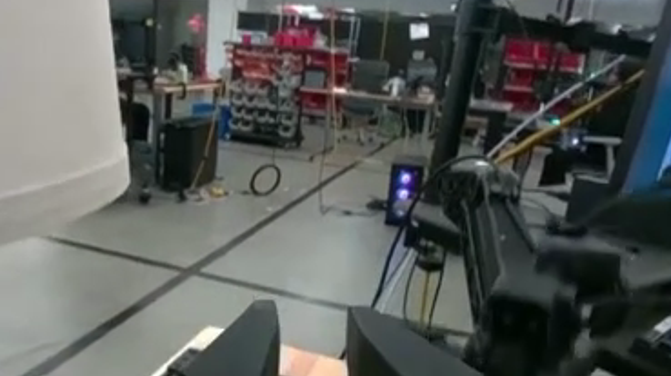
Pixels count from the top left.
**Question:** Distance of the spot at pixel (386, 46) relative to the spot at pixel (670, 287)?
1: 2.45 metres
2: 4.99 metres
**Answer:** 2

**Question:** the depth at the spot at pixel (210, 26)?
1: 3.23 metres
2: 9.82 metres
3: 17.13 metres
4: 5.64 metres
**Answer:** 4

**Question:** which is deeper the spot at pixel (313, 362) or the spot at pixel (442, 240)
1: the spot at pixel (442, 240)
2: the spot at pixel (313, 362)
**Answer:** 1

**Question:** what depth is the spot at pixel (313, 218) at
1: 4.42 metres
2: 10.99 metres
3: 6.97 metres
4: 2.81 metres
**Answer:** 1

**Question:** From where this photo was taken, how far away is the spot at pixel (386, 46)?
1: 5.69 metres
2: 11.80 metres
**Answer:** 1

**Question:** Depth to the spot at pixel (670, 287), please.
1: 0.21 metres
2: 0.92 metres
3: 0.44 metres
4: 0.10 metres
**Answer:** 2

**Question:** Depth to the spot at pixel (24, 293), please.
1: 10.08 metres
2: 2.73 metres
3: 5.25 metres
**Answer:** 2

